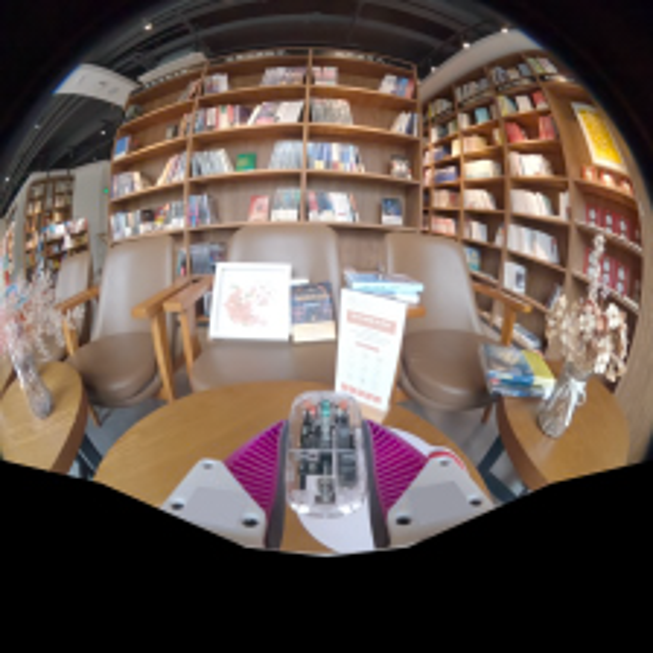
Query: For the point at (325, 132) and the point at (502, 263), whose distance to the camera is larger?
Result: the point at (502, 263)
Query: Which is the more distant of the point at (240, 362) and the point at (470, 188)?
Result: the point at (470, 188)
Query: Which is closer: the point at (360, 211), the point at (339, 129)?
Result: the point at (339, 129)
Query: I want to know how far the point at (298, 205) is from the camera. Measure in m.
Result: 1.69 m
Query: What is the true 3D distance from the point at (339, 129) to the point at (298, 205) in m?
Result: 0.69 m
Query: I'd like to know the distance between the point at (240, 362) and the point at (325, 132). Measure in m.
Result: 1.80 m
